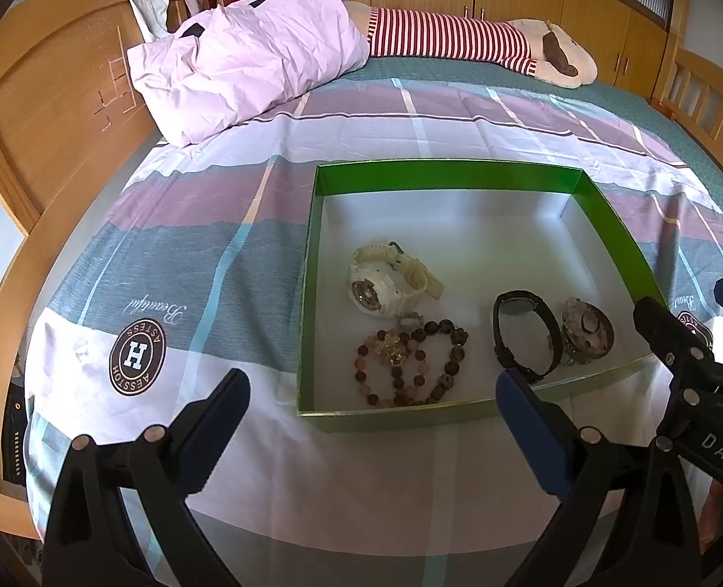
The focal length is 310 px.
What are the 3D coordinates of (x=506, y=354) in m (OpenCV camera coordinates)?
(0.108, 0.046, 0.208)

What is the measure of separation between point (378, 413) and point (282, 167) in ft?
1.115

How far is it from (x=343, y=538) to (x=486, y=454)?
0.114 metres

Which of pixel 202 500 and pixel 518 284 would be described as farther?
pixel 518 284

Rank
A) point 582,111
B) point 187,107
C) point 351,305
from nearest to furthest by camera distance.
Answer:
1. point 351,305
2. point 187,107
3. point 582,111

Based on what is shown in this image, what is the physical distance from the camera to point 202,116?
0.419m

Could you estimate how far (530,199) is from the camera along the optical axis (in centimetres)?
27.7

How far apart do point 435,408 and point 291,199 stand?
0.919 feet

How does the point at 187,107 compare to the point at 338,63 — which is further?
the point at 338,63

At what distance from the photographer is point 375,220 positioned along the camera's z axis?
0.980ft

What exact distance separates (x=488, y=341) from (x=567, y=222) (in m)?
0.189

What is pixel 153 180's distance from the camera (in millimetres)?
392

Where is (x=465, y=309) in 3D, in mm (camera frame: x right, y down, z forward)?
(87, 13, 243)

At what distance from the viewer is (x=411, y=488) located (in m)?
0.172

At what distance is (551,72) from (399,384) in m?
0.974

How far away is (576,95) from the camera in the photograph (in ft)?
1.913

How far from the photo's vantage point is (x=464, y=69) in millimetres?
643

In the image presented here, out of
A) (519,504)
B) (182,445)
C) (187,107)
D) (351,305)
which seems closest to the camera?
(182,445)

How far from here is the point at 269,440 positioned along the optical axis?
19.5 cm

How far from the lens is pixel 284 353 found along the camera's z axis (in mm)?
233

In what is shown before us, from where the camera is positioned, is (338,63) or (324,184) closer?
(324,184)

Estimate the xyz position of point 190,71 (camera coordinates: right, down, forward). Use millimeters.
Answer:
(-340, -428, 405)

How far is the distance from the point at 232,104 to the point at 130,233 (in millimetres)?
295
